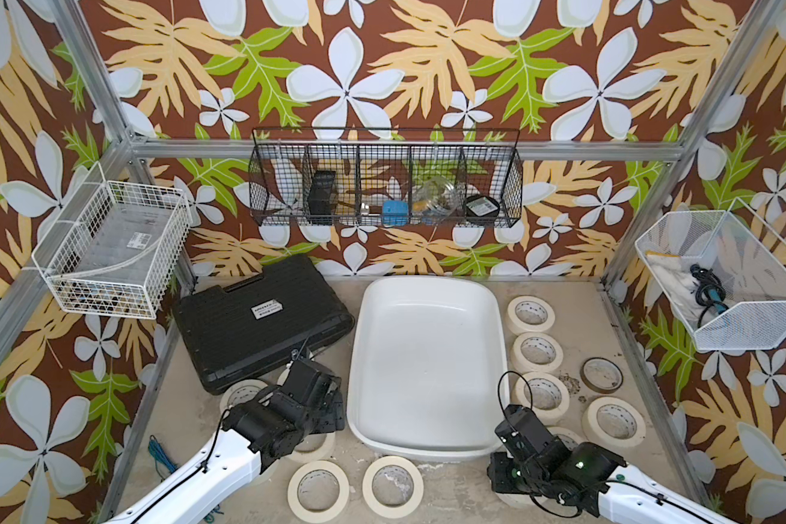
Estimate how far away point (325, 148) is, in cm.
94.3
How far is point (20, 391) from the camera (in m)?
0.673
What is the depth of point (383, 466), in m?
0.863
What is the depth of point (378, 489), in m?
0.869
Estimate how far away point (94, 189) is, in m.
0.814
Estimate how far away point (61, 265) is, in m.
0.715
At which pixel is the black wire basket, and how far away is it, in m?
(314, 177), 0.995 m
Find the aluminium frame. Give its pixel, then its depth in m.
(153, 327), 1.102 m
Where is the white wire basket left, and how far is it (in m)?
(117, 249), 0.802 m
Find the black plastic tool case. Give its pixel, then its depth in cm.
(288, 311), 106.8 cm
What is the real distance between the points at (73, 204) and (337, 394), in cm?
57.7
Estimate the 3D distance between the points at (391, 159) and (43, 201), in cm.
64.7
